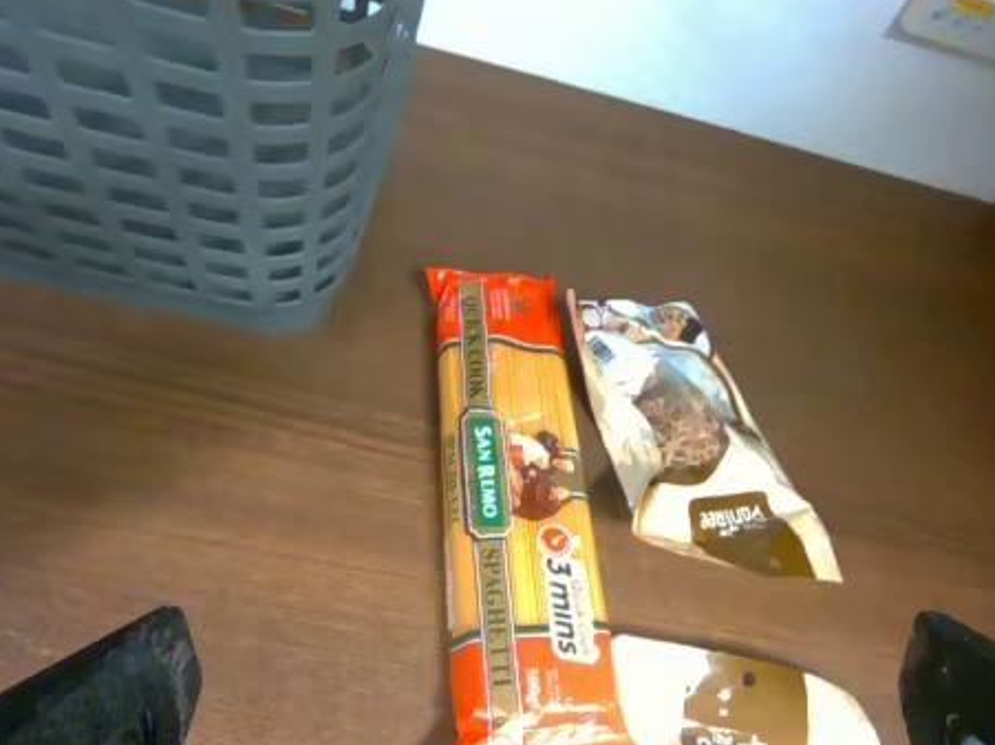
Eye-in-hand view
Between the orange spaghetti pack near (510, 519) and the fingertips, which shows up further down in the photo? the fingertips
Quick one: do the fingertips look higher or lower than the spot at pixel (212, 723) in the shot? higher
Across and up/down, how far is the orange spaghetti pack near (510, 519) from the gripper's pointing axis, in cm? 2.4 to the left and 15.9 down
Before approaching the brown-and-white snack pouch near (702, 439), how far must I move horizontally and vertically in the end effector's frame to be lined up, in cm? 9.2 to the right and 14.7 down
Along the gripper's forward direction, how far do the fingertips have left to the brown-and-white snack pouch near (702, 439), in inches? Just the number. 12.7
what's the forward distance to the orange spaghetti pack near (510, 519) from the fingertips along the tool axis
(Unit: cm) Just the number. 25.5
